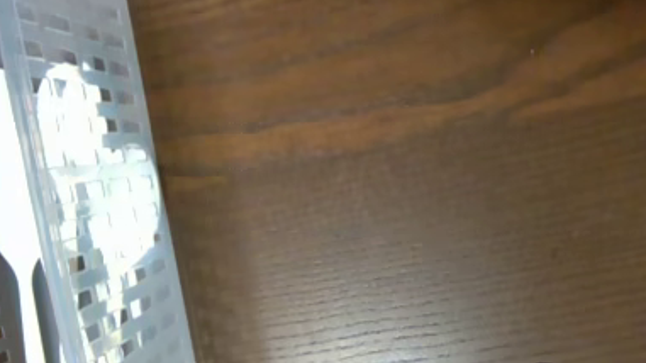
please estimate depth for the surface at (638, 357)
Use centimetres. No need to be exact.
23 centimetres.
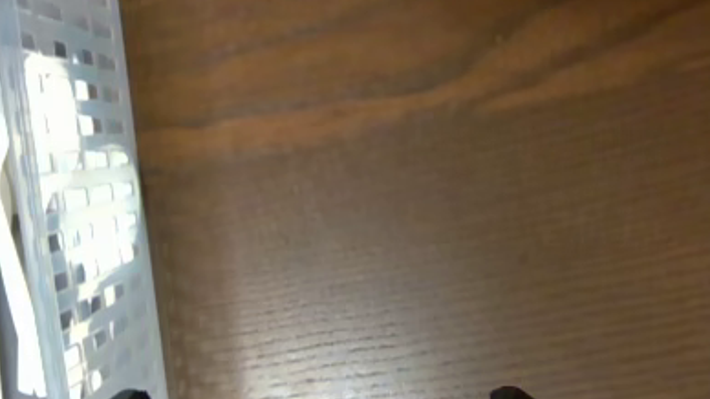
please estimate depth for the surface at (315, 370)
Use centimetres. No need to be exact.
27 centimetres.
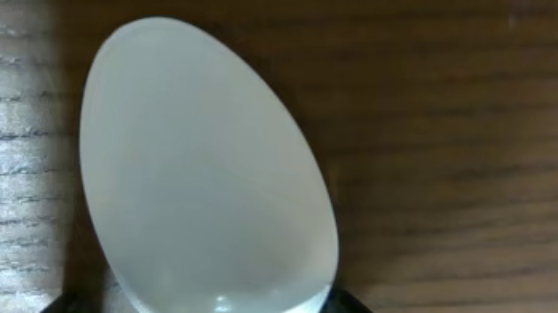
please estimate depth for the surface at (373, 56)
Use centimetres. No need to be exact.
8 centimetres.
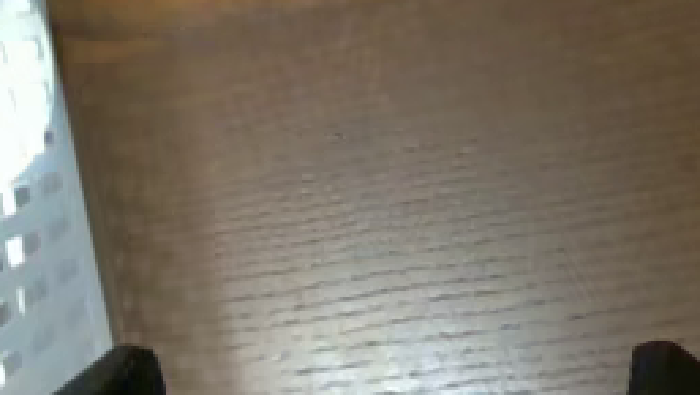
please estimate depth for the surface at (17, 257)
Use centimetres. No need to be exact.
25 centimetres.
